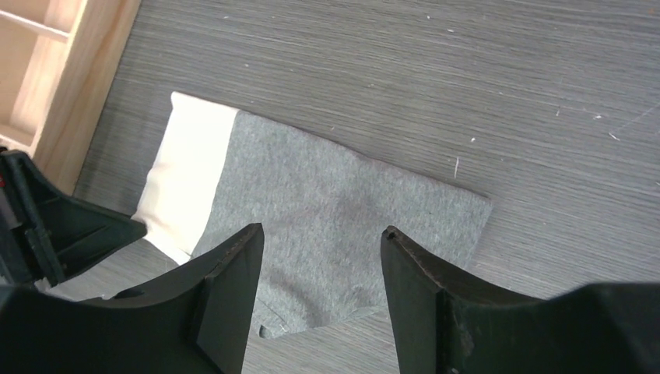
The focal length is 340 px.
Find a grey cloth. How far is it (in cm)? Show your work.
Position in the image: (324, 195)
Edges: (302, 330), (366, 157)
Apparent size = √((366 - 302)² + (330 - 157)²) = 184 px
Real size ≈ 15.1 cm
Distance from the camera = focal length · real size / apparent size = 340 · 15.1 / 184 = 27.9 cm
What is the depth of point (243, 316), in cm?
11.6
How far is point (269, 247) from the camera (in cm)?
29.3
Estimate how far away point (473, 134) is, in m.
0.26
